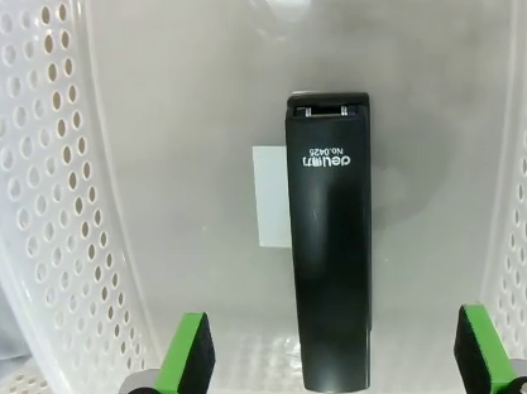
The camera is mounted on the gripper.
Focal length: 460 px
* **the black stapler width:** 0.028 meters
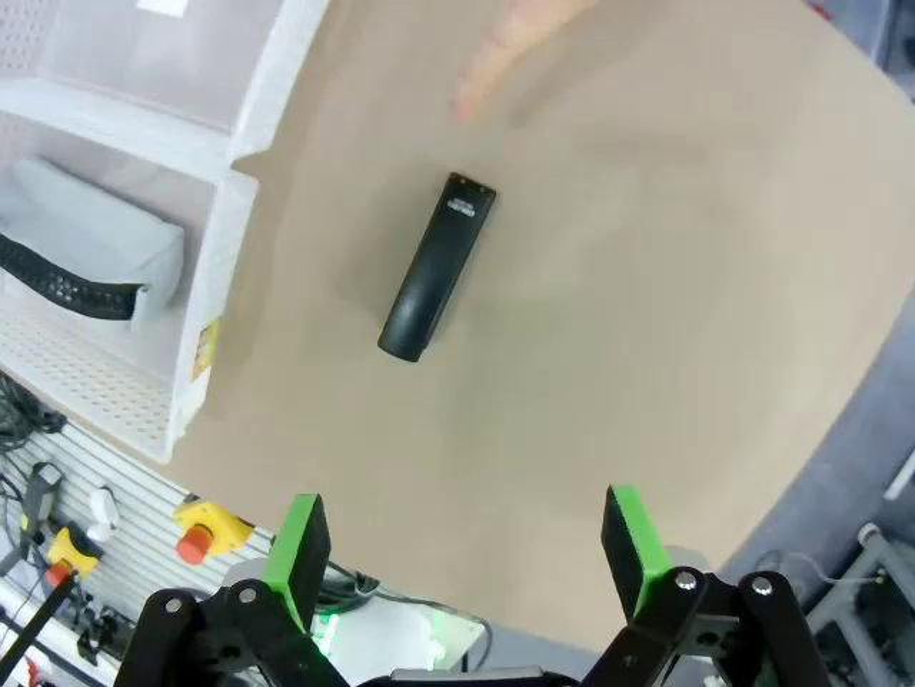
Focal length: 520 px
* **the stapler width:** 0.029 meters
